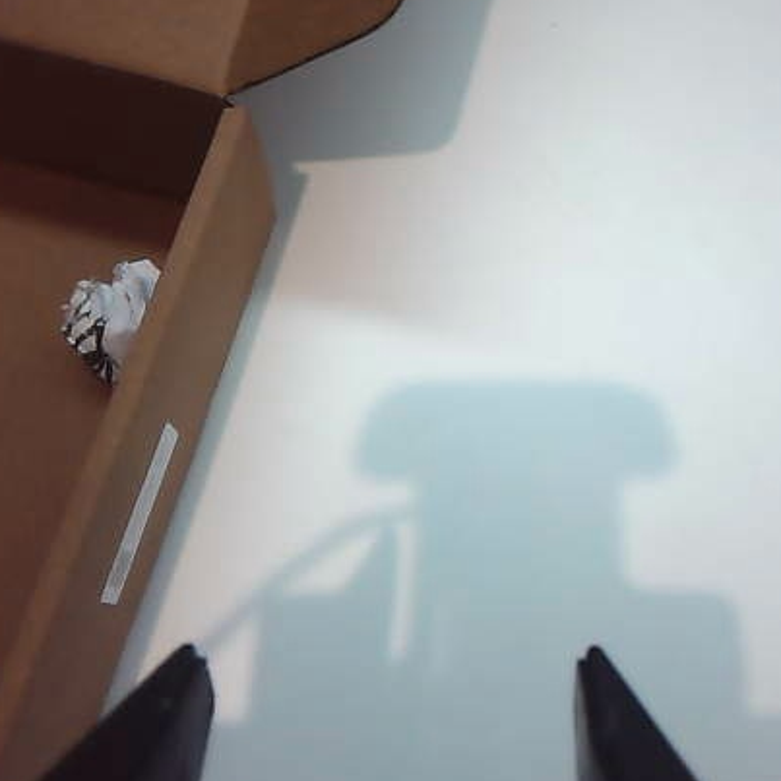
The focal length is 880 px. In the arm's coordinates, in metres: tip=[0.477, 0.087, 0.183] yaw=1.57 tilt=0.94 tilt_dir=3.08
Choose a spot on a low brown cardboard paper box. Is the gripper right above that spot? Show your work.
Low brown cardboard paper box: at (57, 31)
Spot straight below the gripper: (397, 689)
Gap right in the image ≈ -0.091 m
Gap up in the image ≈ 0.147 m
Image right, in the arm's axes = (cos(yaw), sin(yaw)) = (cos(1.57), sin(1.57)) = (0.001, 1.000)
Image up, in the arm's axes = (-sin(yaw), cos(yaw)) = (-1.000, 0.001)
Move = gap right × image right + gap up × image up = -0.091 × (0.001, 1.000) + 0.147 × (-1.000, 0.001) = (-0.147, -0.091) m
Target = tip + move = (0.477, 0.087) + (-0.147, -0.091) = (0.330, -0.004) m
Length of the move = √((-0.147)² + (-0.091)²) = 0.173 m
Lined up (within 0.02 m)? 0.173 ≥ 0.02, so no
